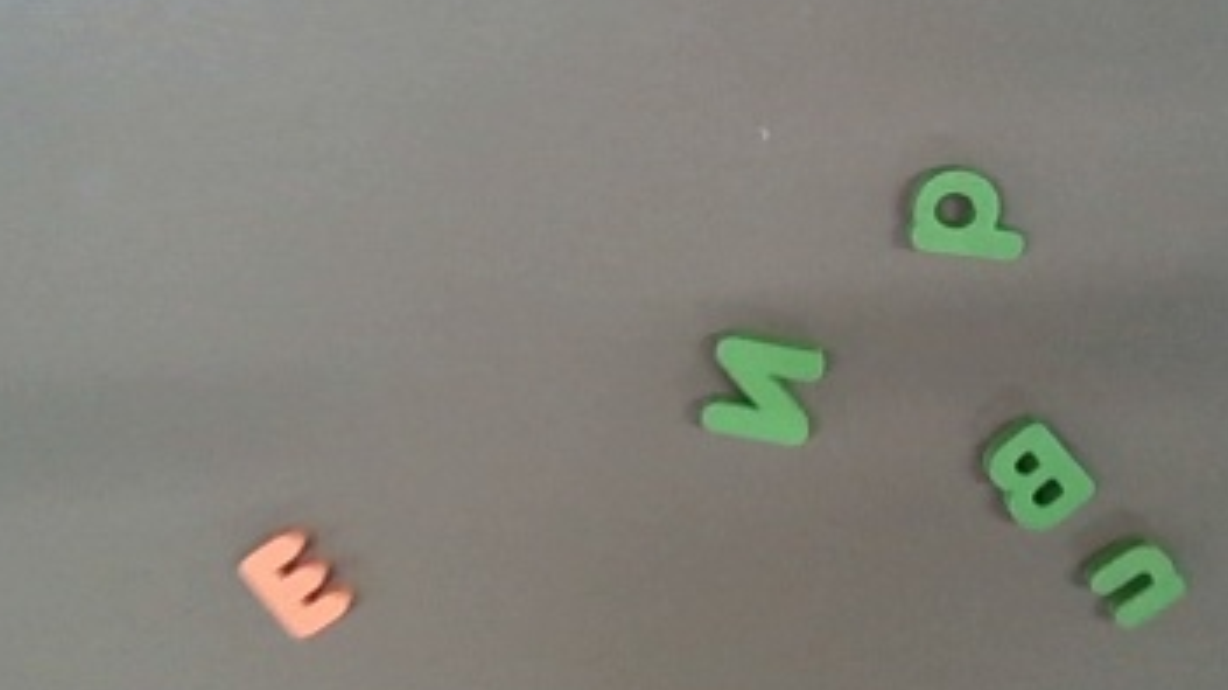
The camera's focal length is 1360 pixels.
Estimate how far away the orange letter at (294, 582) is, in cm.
41.1
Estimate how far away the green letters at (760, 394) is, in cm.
41.6
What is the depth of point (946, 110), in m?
0.388
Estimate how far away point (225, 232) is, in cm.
39.3
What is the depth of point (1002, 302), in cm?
40.4
